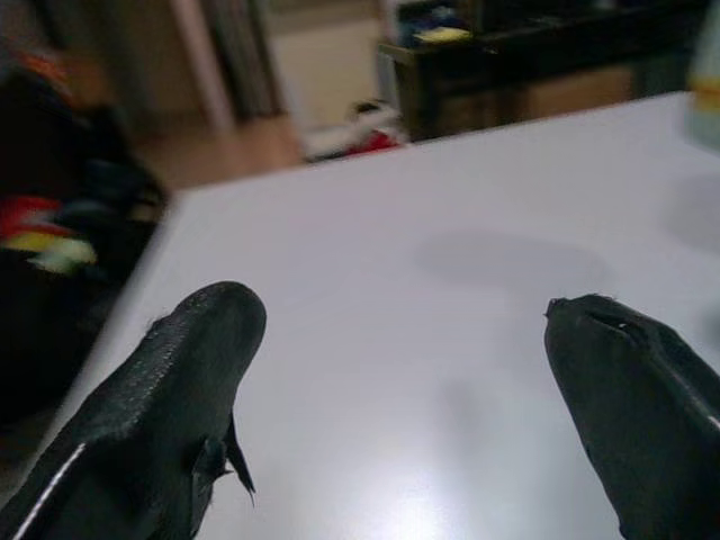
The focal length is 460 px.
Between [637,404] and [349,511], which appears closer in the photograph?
[637,404]

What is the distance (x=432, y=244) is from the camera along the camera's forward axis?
0.397 meters

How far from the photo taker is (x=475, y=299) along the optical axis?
1.065 ft

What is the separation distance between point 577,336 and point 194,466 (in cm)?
7.2

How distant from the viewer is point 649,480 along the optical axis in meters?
0.068

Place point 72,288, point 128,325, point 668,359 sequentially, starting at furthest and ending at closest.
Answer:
point 72,288 > point 128,325 > point 668,359

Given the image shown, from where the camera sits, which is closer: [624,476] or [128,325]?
[624,476]

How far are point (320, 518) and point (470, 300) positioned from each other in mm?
177

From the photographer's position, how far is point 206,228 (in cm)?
48.7

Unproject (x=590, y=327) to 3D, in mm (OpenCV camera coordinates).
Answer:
(42, 11, 84)

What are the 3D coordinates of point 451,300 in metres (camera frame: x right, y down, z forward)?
(0.063, 0.022, 0.326)

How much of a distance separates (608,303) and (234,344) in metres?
0.071

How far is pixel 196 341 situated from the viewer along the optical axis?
0.241 ft

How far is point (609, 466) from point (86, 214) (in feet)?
3.542

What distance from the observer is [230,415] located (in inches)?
3.39

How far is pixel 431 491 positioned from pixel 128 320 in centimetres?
27.5

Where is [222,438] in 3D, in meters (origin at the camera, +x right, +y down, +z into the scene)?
(-0.024, 0.029, 0.080)

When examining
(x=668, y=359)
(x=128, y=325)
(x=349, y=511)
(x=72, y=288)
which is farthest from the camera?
(x=72, y=288)

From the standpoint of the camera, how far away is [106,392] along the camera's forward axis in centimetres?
6.3

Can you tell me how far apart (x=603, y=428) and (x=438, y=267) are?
289 millimetres

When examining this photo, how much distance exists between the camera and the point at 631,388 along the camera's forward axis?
0.240 ft

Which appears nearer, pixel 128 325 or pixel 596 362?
pixel 596 362

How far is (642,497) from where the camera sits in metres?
0.069
